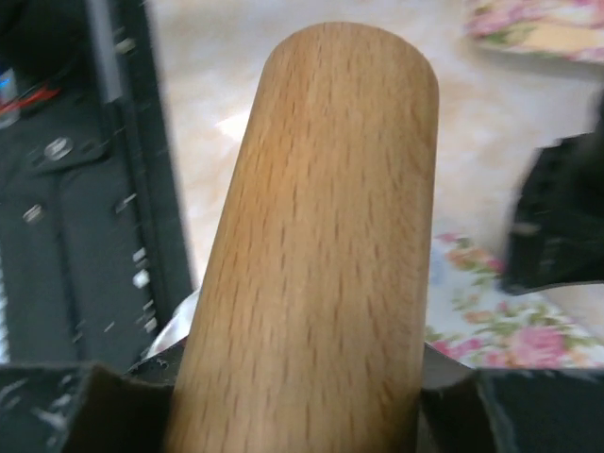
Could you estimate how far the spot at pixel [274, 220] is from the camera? 7.4 centimeters
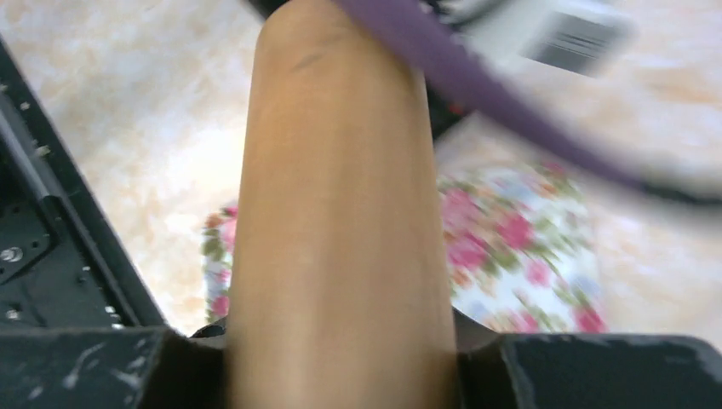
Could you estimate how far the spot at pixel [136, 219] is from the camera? 33.2 centimeters
